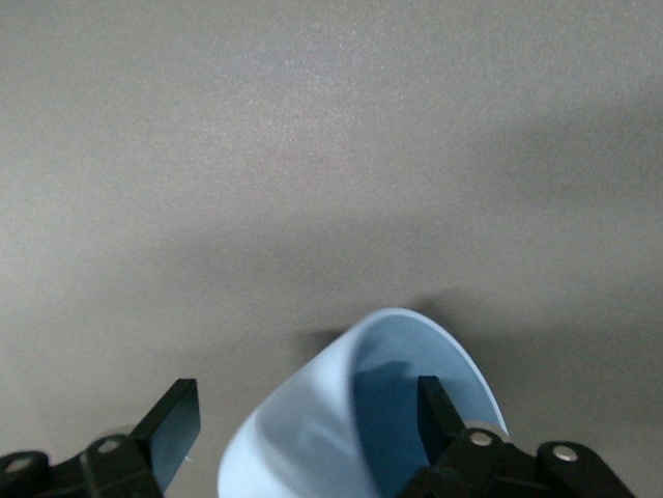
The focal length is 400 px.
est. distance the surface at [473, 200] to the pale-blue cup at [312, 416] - 0.092 meters.
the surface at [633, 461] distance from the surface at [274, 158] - 0.182 meters.
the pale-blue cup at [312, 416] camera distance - 0.121 meters.
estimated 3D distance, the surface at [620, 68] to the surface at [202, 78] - 0.151 meters.
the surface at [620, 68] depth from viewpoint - 0.118 meters.
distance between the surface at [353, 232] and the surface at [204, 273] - 0.083 meters.
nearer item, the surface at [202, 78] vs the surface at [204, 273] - The surface at [202, 78].
